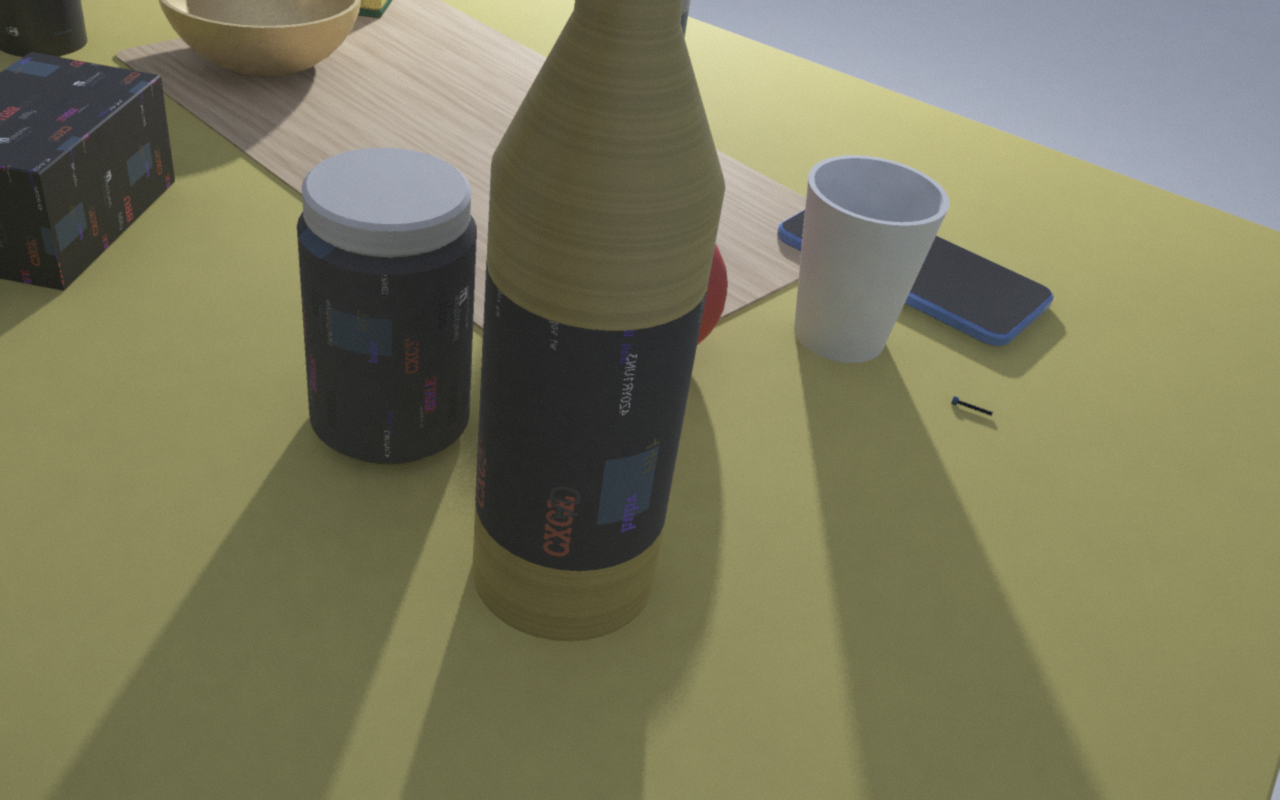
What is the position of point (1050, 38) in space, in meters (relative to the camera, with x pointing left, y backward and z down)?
(-1.028, -2.993, -0.905)

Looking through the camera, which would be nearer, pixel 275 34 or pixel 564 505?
pixel 564 505

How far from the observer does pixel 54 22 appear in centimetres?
80.7

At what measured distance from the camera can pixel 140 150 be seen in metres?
0.660

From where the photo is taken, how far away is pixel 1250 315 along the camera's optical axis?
73.6 centimetres

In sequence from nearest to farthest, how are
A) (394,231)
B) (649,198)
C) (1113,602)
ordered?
(649,198) < (394,231) < (1113,602)

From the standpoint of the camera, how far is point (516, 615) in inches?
18.42

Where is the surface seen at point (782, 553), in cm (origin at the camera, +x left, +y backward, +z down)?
(-6.2, -52.4, 6.7)

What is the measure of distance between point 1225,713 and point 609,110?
35.0 centimetres

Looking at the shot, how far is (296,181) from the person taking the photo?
72.2 cm

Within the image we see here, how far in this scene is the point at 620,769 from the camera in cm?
42.8

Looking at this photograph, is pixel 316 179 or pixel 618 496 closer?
pixel 618 496

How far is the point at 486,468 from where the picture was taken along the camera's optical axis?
440mm

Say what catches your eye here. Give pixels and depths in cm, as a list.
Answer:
- box (75,163): 59.8 cm
- bowl (262,42): 77.8 cm

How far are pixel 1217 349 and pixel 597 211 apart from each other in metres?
0.493

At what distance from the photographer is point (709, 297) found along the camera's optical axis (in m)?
0.586

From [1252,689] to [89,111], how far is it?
0.617 meters

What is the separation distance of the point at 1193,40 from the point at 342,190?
317.8 centimetres
